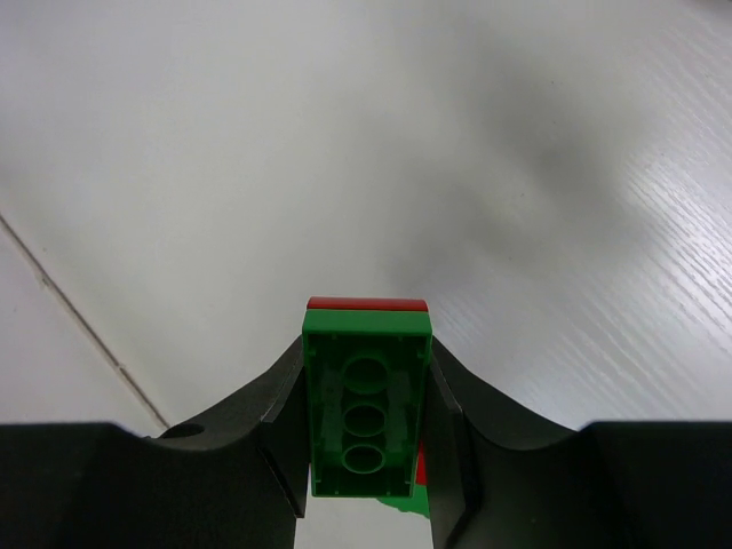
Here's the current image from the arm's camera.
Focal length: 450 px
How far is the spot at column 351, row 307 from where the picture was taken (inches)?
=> around 4.7 inches
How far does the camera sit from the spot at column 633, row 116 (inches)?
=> around 7.6 inches
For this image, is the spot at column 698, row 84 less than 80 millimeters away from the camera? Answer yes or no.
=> no
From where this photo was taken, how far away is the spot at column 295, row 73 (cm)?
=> around 25.1 centimeters
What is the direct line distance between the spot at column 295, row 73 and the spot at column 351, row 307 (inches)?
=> around 7.3 inches
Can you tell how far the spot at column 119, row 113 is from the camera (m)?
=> around 0.312 meters
